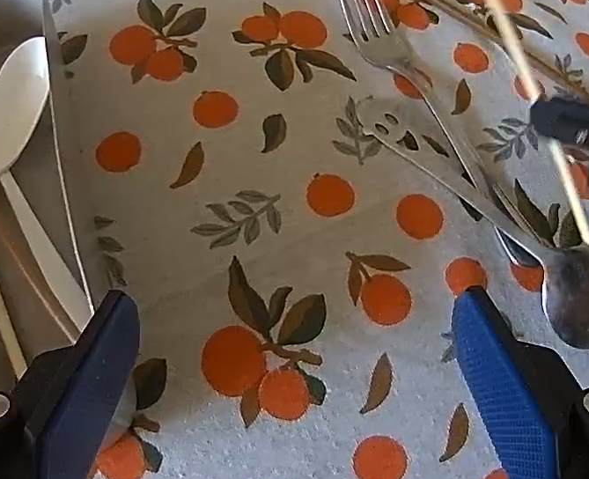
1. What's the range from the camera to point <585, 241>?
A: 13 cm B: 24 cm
B: 24 cm
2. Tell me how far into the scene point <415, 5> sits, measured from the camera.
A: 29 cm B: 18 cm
A: 29 cm
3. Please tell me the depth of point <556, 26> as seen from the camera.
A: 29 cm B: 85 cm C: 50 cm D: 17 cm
A: 29 cm
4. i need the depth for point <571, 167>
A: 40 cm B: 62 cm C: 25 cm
C: 25 cm
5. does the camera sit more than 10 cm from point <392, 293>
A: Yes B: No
A: Yes
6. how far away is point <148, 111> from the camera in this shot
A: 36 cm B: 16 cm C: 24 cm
C: 24 cm
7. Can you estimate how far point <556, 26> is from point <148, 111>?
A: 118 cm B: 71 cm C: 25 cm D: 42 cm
C: 25 cm
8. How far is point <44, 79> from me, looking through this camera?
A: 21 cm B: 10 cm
A: 21 cm
